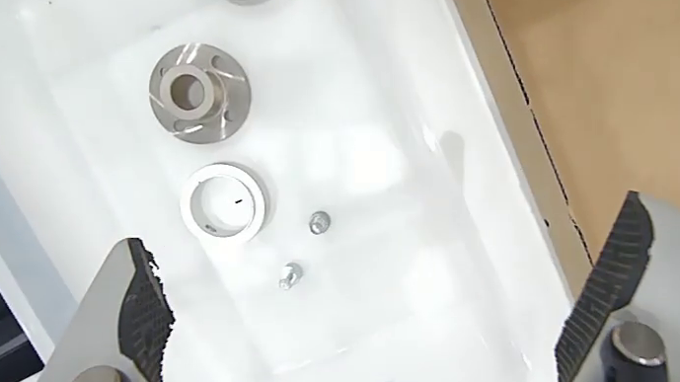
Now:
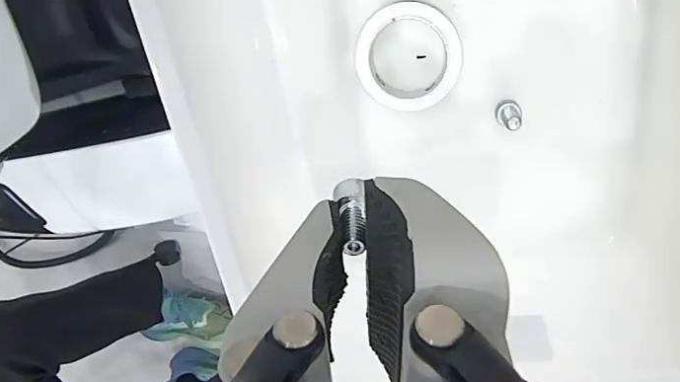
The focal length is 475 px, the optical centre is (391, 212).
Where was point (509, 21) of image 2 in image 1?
[293, 156]
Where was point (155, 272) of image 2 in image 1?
out of view
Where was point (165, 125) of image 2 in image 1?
hidden
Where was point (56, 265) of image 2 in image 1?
out of view
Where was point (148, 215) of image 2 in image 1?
out of view
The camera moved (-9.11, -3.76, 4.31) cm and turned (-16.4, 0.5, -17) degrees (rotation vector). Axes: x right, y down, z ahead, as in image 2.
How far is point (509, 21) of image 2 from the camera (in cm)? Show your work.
In image 1: (293, 156)
Lens distortion: small
Without the rotation = (293, 156) rotated by (16.4, -0.5, 17) degrees = (324, -20)
Shift in x = 324 − 509 = -185 px
Pixels from centre = 324 − 391 = -67 px
Depth = (focal length × move right − pixels from centre × move ahead) / shift = (475 × (-9.11) − (-67) × 4.31) / (-185) = (-4327.25 − (-288.77)) / (-185) = -4038.48 / (-185) = 21.8 cm
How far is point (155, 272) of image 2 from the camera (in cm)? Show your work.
In image 1: out of view, so can't triangulate
Estimated depth ≈ 100.7 cm
